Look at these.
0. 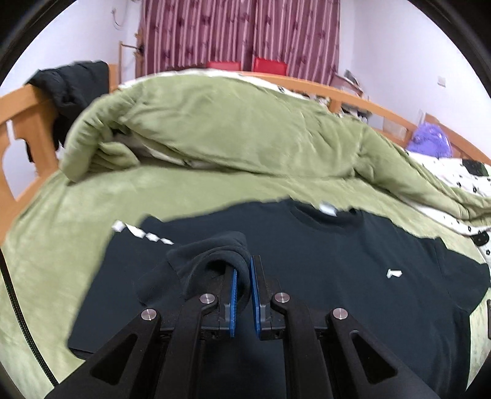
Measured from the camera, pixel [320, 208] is 338mm away.
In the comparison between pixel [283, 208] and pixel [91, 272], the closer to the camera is pixel [91, 272].
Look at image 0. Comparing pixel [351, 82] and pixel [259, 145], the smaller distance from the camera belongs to pixel [259, 145].
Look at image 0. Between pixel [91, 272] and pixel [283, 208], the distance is 348mm.
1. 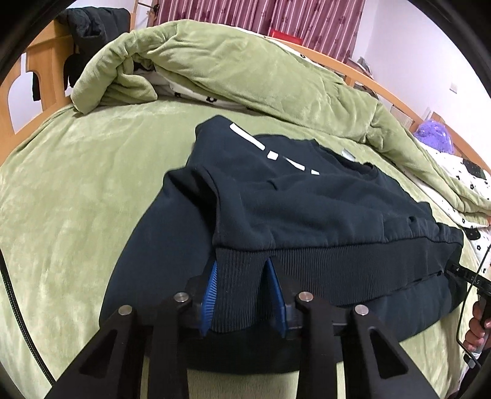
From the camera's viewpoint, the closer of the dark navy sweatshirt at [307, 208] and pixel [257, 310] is pixel [257, 310].
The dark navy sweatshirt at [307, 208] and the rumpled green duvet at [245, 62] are 448mm apart.
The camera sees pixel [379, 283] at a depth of 135mm.
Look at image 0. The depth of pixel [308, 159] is 471mm.
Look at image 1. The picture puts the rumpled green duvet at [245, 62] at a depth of 373mm.
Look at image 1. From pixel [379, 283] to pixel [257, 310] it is 123mm.
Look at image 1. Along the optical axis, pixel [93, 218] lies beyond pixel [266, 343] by 54mm.
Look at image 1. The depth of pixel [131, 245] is 124mm.
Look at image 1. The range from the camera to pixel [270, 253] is 132mm.
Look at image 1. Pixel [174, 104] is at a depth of 395mm.
